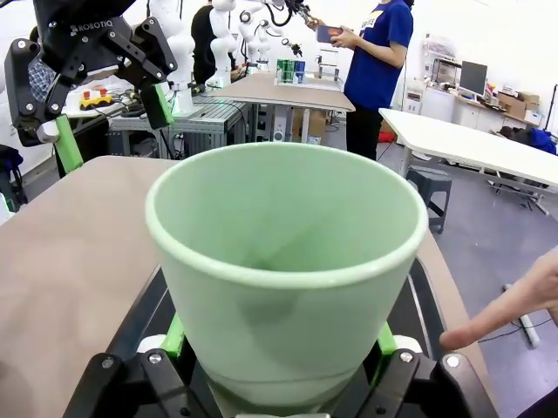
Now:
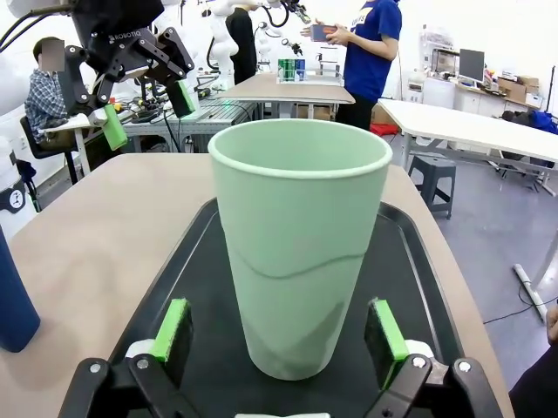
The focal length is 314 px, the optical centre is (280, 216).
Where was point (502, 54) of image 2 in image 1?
[504, 69]
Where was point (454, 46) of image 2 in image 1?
[456, 58]
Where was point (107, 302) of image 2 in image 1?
[65, 350]
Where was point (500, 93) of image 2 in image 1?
[499, 108]
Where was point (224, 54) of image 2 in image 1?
[222, 50]
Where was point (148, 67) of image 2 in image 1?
[118, 67]
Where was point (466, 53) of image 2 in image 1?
[468, 66]
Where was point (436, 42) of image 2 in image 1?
[438, 52]
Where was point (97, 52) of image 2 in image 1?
[53, 47]
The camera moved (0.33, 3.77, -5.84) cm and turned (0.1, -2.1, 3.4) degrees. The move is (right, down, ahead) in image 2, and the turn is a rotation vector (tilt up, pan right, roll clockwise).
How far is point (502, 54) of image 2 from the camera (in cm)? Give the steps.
Match in image 1: (504, 69)
Lens distortion: too large to triangulate
Depth by eye: about 318.6 cm
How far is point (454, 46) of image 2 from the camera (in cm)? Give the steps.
Match in image 1: (456, 58)
Lens distortion: too large to triangulate
Depth by eye: about 351.8 cm
